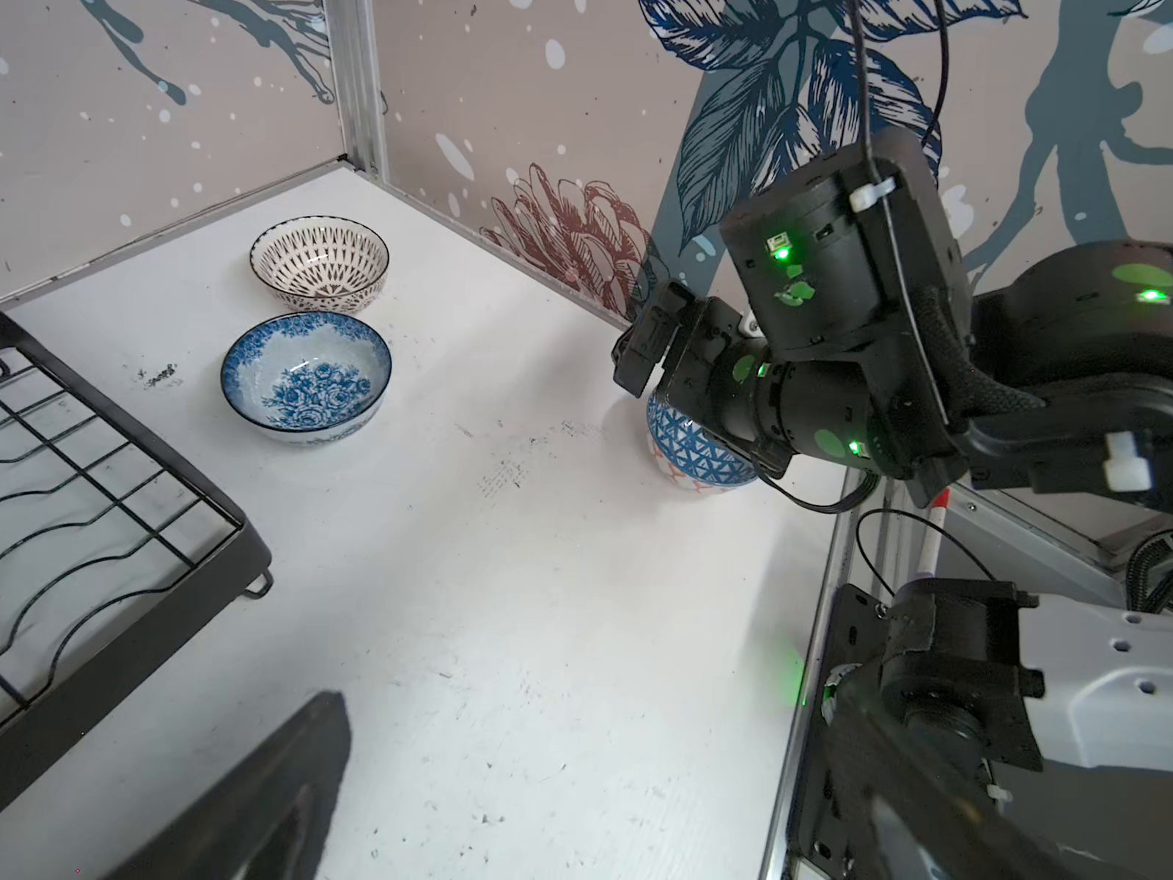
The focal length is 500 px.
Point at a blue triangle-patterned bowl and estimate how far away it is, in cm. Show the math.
Pixel: (690, 449)
Edge pixels: (645, 424), (734, 489)
Apparent span = sqrt((734 - 645)**2 + (489 - 424)**2) = 110 px
Actual span ~ 9.0 cm
Depth = focal length * actual span / apparent span = 500 * 9.0 / 110 = 40.9 cm
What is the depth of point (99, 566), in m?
0.307
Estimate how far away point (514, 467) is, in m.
0.439
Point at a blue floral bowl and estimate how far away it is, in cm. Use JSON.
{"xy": [306, 376], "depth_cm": 42.8}
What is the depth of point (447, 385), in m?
0.475
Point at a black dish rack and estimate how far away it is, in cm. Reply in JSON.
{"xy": [75, 426], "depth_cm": 34.9}
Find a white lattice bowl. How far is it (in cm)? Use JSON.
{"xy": [318, 262], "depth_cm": 49.8}
